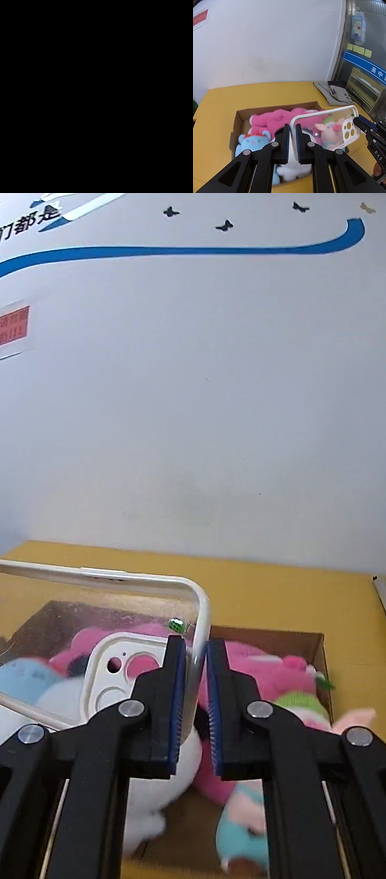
Q1. For this image, is the camera closer to the yellow wooden table at <218, 96> or not, when compared with the open cardboard box at <239, 118>?
A1. No.

Q2. Distance from the open cardboard box at <239, 118> to the point at <287, 95>?
A2. The direct distance between the point at <287, 95> and the open cardboard box at <239, 118> works out to 39.2 centimeters.

Q3. The point at <282, 30> nearer to the lens than the point at <284, 46>?
A3. Yes.

Q4. Which of the point at <232, 55> and the point at <237, 111> is at the front, depth-wise?
A4. The point at <232, 55> and the point at <237, 111> differ in depth, and the closer of them is the point at <237, 111>.

Q5. Please tell me the depth of the point at <287, 95> as seen from the camera.
A5. Measured from the camera, the point at <287, 95> is 69.6 centimeters away.

